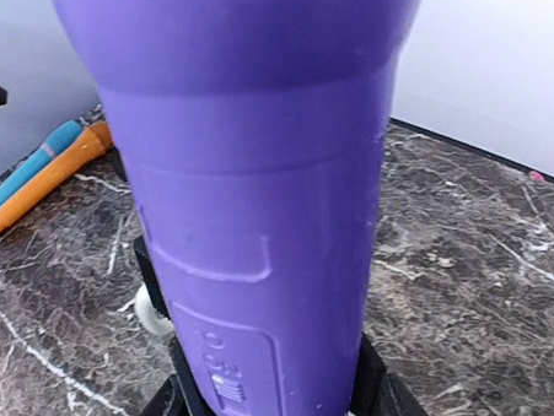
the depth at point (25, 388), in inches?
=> 13.7
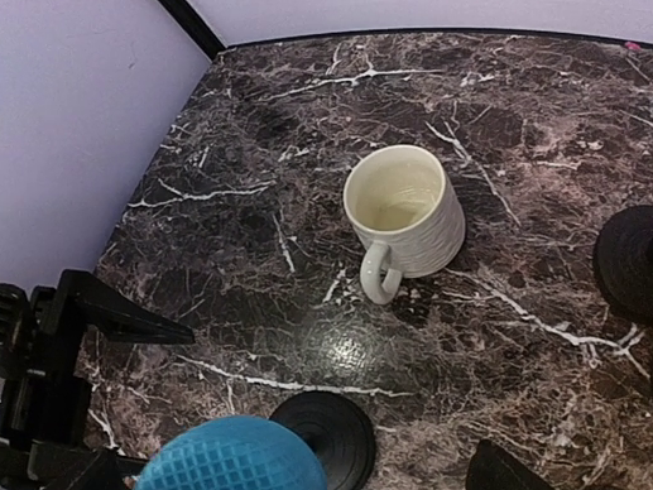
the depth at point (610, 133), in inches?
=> 15.0
